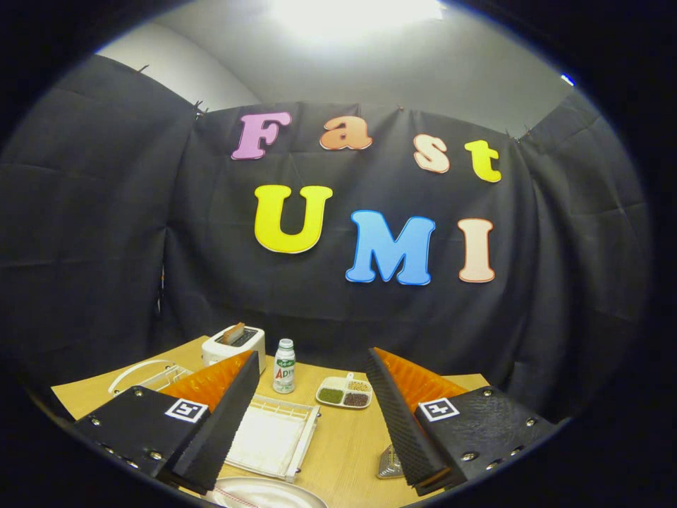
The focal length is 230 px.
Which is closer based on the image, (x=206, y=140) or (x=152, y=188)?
(x=152, y=188)

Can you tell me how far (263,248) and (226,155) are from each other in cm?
55.9

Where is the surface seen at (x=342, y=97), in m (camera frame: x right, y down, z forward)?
(0.066, -1.295, 1.285)

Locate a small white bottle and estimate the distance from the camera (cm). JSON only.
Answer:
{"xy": [284, 365], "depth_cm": 49.5}

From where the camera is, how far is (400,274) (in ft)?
2.795

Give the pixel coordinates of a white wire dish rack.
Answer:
(147, 374)

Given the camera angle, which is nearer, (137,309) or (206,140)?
(137,309)

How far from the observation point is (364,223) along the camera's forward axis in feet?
2.850

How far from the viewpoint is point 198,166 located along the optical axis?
0.869m

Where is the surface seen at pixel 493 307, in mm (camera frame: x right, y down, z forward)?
(662, 243, 784)

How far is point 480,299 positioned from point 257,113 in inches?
55.73

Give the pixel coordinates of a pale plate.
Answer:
[265, 494]

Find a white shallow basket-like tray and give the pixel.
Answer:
[276,437]

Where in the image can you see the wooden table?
(346, 451)

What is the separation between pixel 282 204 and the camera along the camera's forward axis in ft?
2.893

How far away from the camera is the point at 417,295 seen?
844mm

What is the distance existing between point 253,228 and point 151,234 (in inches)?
18.76

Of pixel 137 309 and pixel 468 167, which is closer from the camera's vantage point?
pixel 137 309

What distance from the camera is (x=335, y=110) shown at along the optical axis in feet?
2.992

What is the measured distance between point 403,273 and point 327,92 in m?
1.581

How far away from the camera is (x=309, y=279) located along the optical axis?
2.825 feet

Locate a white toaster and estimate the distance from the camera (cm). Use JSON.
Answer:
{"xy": [238, 345], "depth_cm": 49.2}

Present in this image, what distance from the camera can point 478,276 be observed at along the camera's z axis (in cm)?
82.2
